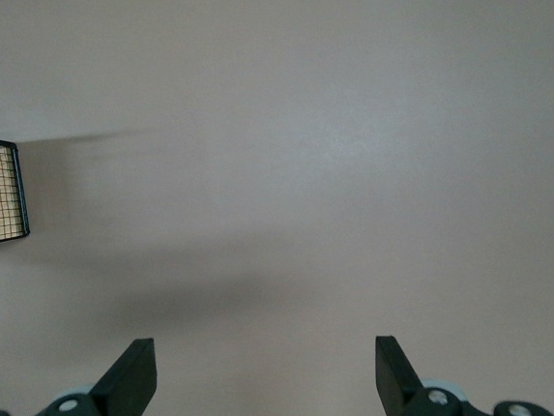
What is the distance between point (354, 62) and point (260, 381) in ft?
1.85

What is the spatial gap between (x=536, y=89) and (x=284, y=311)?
0.56 metres

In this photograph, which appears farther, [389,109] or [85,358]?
[85,358]

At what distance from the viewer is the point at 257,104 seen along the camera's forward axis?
24.26 inches

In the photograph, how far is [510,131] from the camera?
0.60 m

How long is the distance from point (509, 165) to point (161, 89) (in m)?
0.59

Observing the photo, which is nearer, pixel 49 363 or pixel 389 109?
pixel 389 109

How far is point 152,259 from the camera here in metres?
0.64

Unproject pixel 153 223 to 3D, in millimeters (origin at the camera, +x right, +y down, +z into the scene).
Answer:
(-208, 27, 639)

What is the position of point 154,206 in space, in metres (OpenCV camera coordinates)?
(-0.206, -0.002, 0.636)

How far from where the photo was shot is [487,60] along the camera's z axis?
59.3 cm

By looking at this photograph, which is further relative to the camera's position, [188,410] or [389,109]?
[188,410]

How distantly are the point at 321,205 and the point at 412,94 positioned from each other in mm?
235

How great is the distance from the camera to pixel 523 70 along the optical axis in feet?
1.94

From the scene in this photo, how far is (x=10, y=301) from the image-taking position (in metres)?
0.66

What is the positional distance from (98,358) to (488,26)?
0.86 m

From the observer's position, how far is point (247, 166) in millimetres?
624

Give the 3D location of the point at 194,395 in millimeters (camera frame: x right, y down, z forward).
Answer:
(-144, 328, 658)

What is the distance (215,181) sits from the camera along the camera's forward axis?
629mm

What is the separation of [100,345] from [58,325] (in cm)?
8.0

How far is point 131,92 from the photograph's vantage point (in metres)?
0.62
